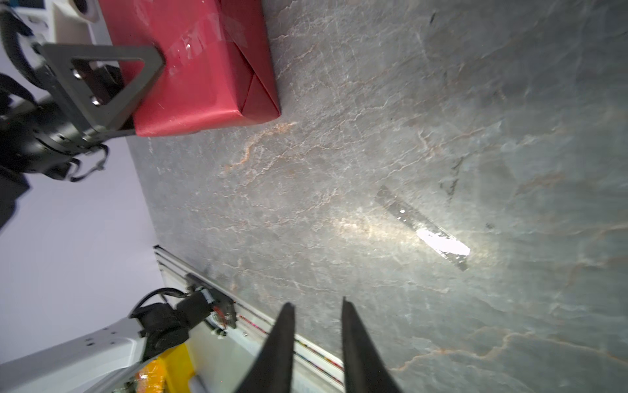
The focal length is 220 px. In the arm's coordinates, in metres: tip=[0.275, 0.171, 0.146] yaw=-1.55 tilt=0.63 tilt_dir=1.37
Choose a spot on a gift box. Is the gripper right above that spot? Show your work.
Gift box: pixel (214, 89)
Spot straight below the gripper: (401, 205)
Error right in the picture ~ -0.144 m
Error up in the picture ~ 0.092 m
Picture right, in the arm's axes = (cos(yaw), sin(yaw)) = (cos(-1.55), sin(-1.55)) = (0.021, -1.000)
Picture up, in the arm's axes = (-sin(yaw), cos(yaw)) = (1.000, 0.021)
Move = error right * picture right + error up * picture up = -0.144 * (0.021, -1.000) + 0.092 * (1.000, 0.021) = (0.089, 0.146) m
Goal = tip + move = (0.275, 0.171) + (0.089, 0.146) = (0.364, 0.317) m
Length of the move = sqrt(0.089**2 + 0.146**2) = 0.171 m
Lined up (within 0.02 m)? 0.171 >= 0.02, so no
